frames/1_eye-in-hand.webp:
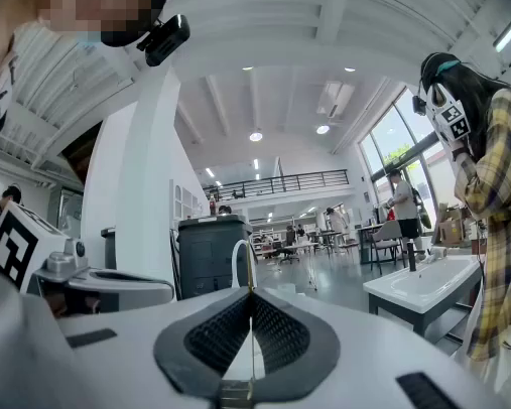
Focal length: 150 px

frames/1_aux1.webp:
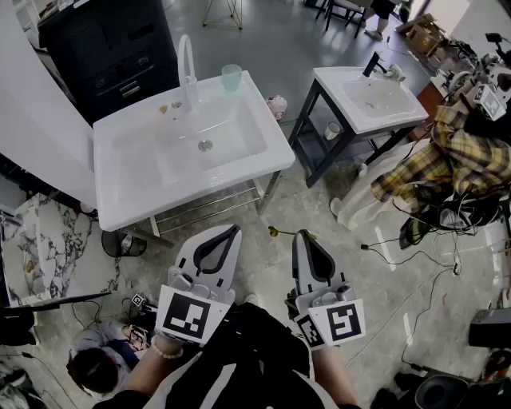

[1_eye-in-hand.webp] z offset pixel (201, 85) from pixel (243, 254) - 2.84 m
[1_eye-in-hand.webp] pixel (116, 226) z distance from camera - 0.63 m
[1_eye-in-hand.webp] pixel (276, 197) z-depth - 6.04 m
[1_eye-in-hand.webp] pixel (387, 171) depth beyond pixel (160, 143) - 3.40 m
